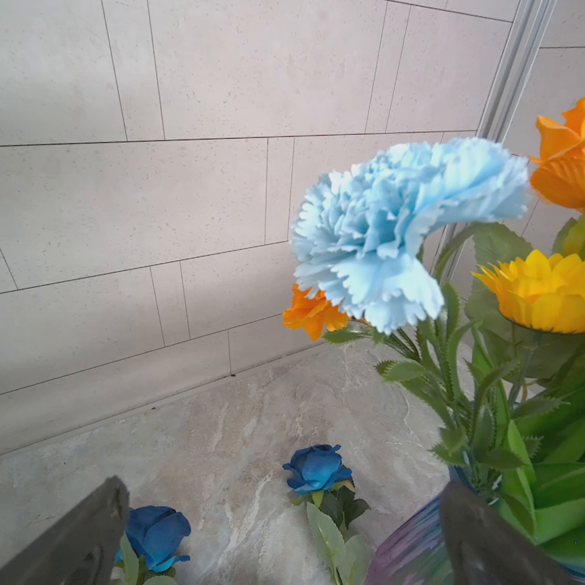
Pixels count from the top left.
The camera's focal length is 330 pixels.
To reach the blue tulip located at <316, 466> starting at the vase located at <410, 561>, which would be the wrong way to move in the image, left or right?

right

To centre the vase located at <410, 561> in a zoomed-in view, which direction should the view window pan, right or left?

right

